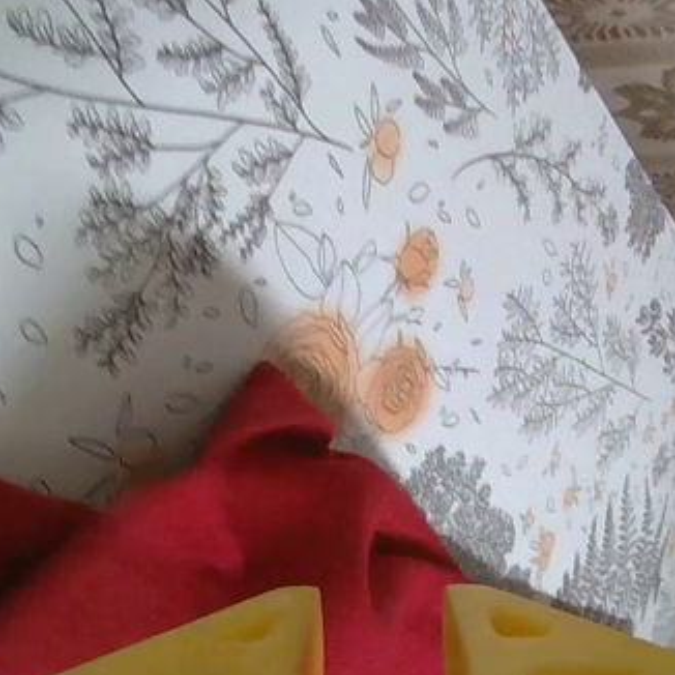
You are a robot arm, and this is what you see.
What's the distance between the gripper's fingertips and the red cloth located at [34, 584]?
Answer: 8.9 cm
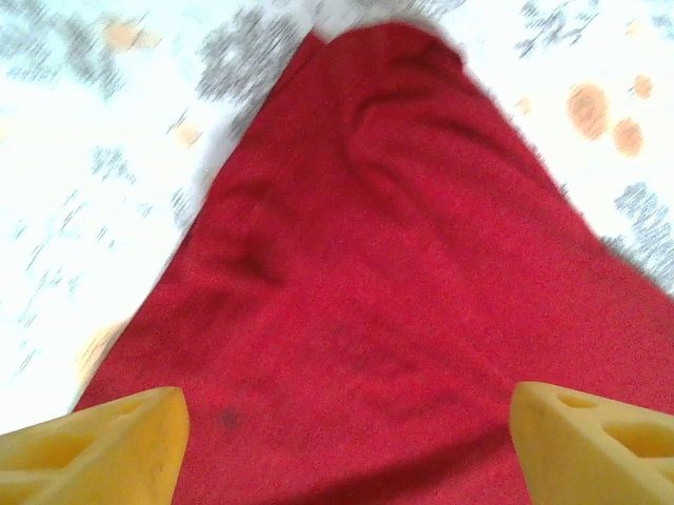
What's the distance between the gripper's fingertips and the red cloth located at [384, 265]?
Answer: 12.7 cm
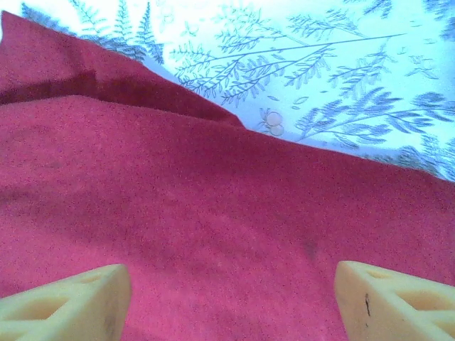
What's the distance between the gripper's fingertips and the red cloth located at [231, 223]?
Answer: 6.1 cm
